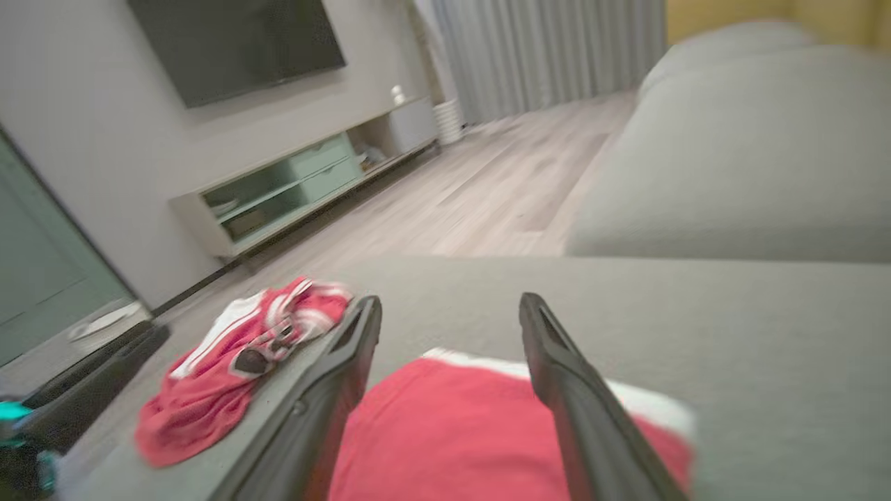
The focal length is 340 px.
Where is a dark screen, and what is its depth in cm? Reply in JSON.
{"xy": [237, 42], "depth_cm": 193.8}
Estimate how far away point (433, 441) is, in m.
0.170
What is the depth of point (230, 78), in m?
1.928
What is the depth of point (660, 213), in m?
0.454
